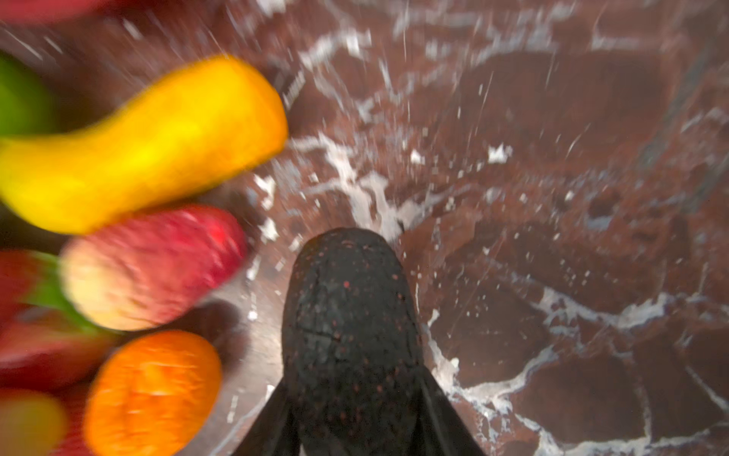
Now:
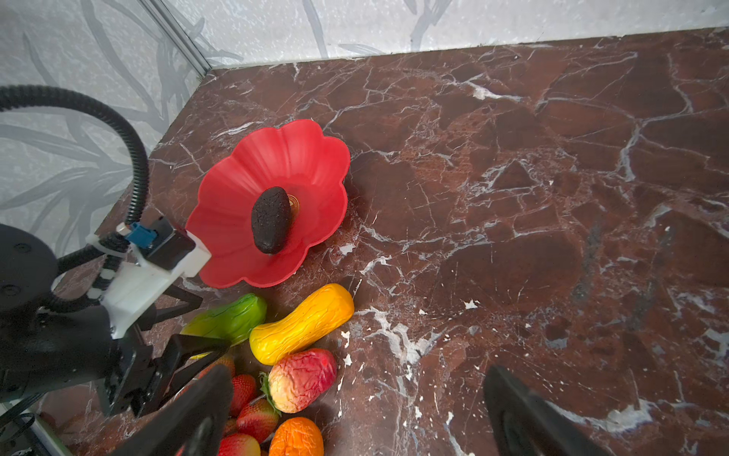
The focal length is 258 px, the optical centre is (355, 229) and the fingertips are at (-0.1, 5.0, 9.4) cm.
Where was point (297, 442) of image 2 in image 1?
[159, 384]
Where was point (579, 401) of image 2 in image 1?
[599, 295]
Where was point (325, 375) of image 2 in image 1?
[222, 259]
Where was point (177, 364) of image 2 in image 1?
out of view
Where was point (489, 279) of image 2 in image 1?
[535, 116]
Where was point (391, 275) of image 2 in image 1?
[366, 78]
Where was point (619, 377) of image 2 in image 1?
[649, 269]
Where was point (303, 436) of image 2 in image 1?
[172, 373]
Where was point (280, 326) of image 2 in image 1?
[80, 143]
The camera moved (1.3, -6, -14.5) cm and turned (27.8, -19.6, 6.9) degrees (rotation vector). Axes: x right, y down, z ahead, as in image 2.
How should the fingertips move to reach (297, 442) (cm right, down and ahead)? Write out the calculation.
In image 1: (159, 384)
Lens distortion: small
With the camera's turn undone = (159, 384) rotated by (-27.8, 19.6, -6.9) degrees = (240, 603)
Parallax in y = 603 − 442 = 161 px
Pixels from centre = 603 − 229 = 374 px
Depth = (focal length × move down − pixels from centre × move ahead) ÷ parallax = (258 × (-6) − 374 × (-14.5)) ÷ 161 = (-1548 − (-5423)) ÷ 161 = 3875 ÷ 161 = 24.1 cm
Right of the camera ≈ -5.3 cm
Down from the camera ≈ 18.7 cm
From the fingertips = (right, down, depth) − fingertips = (-5.3, 18.7, 24.1) − (-0.1, 5.0, 9.4) = (-5.2, 13.7, 14.7) cm
Between the fingers? no
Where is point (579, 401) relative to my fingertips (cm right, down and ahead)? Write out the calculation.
In image 1: (599, 295)
Lens distortion: small
With the camera's turn undone = (599, 295) rotated by (-27.8, 19.6, -6.9) degrees = (1101, 516)
Parallax in x = 1101 − 579 = 522 px
Pixels from centre = 1101 − 355 = 746 px
Depth = (focal length × move right − pixels from centre × move ahead) ÷ parallax = (258 × 1.3 − 746 × (-14.5)) ÷ 522 = (335.4 − (-10817)) ÷ 522 = 11152.4 ÷ 522 = 21.4 cm
Right of the camera ≈ 18.8 cm
Down from the camera ≈ 13.5 cm
From the fingertips = (right, down, depth) − fingertips = (18.8, 13.5, 21.4) − (-0.1, 5.0, 9.4) = (18.9, 8.5, 12.0) cm
Between the fingers? no
